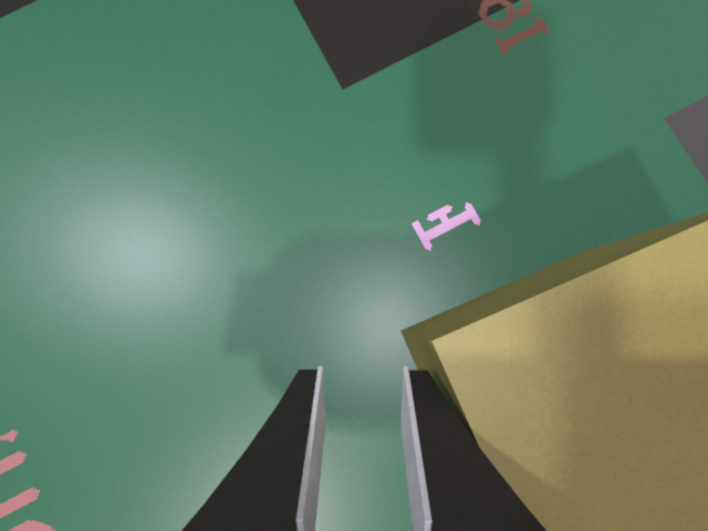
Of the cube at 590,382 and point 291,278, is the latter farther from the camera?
Yes.

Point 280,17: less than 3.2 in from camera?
No.

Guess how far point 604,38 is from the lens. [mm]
About 139 mm.

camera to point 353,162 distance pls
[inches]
I'd say 5.4 in.

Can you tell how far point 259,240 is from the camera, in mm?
133 mm from the camera.

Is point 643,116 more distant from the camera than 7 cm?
Yes.

